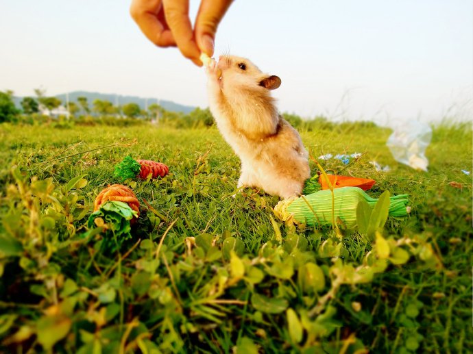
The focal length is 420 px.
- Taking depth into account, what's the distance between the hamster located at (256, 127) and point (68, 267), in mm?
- 184 mm
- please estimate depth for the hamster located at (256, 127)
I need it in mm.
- 343 mm
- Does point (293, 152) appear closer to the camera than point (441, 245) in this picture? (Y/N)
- N
